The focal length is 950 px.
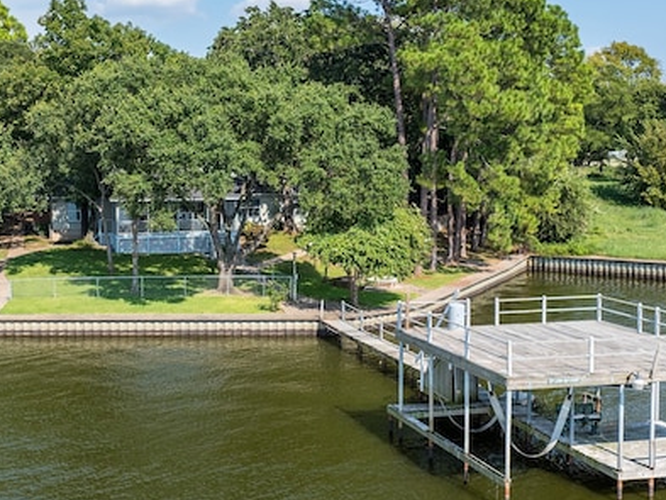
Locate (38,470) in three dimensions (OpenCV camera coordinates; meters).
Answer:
(-8.44, 6.31, 27.54)

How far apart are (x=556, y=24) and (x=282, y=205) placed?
2545 centimetres

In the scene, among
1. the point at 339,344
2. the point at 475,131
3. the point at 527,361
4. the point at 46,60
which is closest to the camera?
the point at 527,361

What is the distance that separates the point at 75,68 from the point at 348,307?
3165 centimetres

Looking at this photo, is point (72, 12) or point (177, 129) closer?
point (177, 129)

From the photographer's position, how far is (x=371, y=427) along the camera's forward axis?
3090cm

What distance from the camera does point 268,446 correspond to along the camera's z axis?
95.6 feet

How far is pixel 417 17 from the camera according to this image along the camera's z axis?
185 feet

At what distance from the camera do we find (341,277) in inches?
2205

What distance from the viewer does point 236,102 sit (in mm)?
47376

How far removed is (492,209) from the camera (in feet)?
215

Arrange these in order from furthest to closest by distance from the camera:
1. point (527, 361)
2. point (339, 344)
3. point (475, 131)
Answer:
point (475, 131) > point (339, 344) > point (527, 361)

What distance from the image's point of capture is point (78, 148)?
50163 millimetres

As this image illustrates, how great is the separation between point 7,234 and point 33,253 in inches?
356

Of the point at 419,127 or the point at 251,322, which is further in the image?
the point at 419,127

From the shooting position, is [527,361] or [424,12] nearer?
[527,361]

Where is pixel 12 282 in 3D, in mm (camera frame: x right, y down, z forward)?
(-16806, 1699, 50747)

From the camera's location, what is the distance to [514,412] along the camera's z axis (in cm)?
2895

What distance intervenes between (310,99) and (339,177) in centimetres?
489

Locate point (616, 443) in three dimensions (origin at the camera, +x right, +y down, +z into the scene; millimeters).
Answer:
(7884, 5381, 26251)

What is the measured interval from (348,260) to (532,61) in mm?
26472

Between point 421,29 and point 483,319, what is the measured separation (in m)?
19.1

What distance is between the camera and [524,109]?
56.3 m
